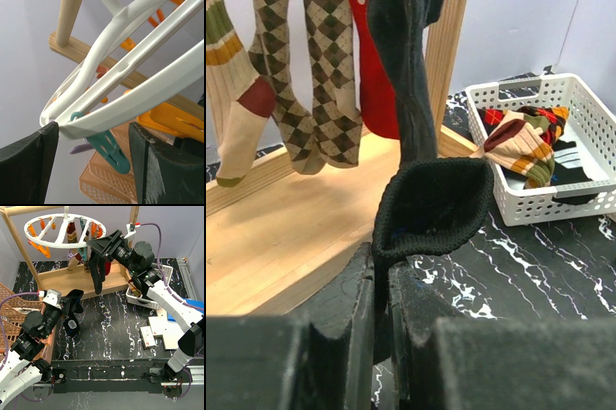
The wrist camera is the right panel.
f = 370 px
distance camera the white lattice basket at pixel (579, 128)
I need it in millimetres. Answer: 697 millimetres.
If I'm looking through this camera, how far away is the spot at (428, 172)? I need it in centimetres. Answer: 14.8 centimetres.
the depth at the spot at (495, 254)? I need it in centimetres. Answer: 53.6 centimetres.
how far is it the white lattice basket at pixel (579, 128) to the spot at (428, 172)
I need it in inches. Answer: 25.1 inches.
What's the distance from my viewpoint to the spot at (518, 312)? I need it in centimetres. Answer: 47.6 centimetres.
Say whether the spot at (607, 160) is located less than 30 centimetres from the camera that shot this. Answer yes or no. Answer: No.
